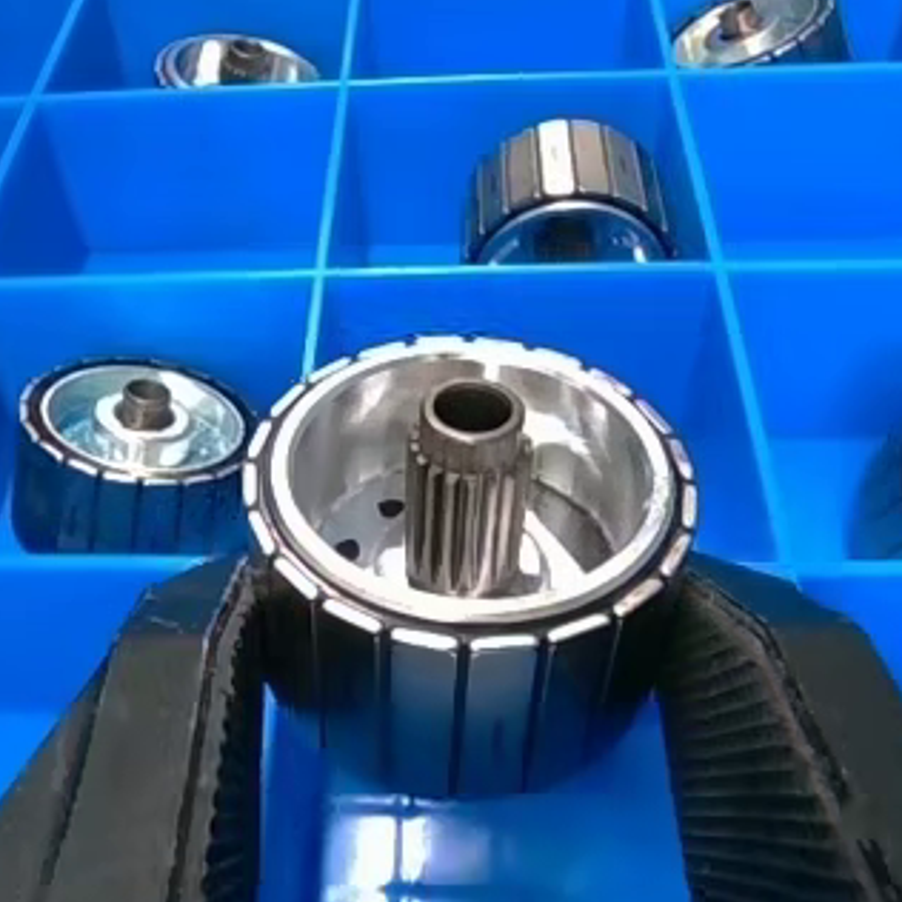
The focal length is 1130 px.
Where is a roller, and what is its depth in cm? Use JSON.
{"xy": [469, 555], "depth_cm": 8.9}
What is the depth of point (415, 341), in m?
0.104
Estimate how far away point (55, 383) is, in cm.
15.6
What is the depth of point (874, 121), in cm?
18.1
